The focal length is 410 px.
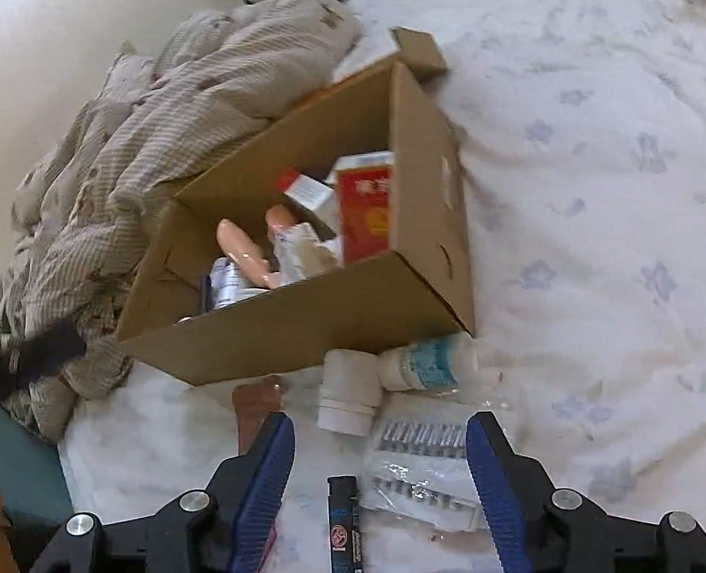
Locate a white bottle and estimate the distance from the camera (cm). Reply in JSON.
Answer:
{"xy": [346, 394], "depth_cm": 23.3}

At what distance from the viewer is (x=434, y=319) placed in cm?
21.4

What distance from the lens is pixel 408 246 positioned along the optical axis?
0.182 metres

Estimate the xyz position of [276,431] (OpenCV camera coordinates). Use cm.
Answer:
(-2.1, 3.8, 10.2)

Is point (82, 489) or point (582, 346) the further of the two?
point (82, 489)

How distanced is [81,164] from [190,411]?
465 mm

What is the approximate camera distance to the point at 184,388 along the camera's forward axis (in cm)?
38.0

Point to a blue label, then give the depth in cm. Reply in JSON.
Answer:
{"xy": [429, 363], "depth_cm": 21.7}

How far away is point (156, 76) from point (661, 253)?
104.0 centimetres

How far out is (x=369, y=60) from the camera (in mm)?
534

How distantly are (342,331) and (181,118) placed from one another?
35.0 cm

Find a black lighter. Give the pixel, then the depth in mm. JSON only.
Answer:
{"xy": [346, 540], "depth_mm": 196}

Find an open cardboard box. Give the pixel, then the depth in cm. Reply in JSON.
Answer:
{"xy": [308, 329], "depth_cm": 23.8}

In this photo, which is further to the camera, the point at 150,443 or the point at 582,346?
the point at 150,443

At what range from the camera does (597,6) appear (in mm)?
314

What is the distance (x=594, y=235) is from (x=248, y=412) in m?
0.279

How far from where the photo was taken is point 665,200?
192 millimetres

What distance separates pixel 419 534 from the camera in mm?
186

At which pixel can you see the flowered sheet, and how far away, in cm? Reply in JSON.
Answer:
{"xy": [673, 269], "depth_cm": 17.4}

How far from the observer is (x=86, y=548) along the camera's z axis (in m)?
0.053

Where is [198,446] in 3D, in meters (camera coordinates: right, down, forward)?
(-0.138, 0.138, 0.323)

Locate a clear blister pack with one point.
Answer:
(421, 469)

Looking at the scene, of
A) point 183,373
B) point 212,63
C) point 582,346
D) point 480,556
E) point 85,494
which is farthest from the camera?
point 212,63
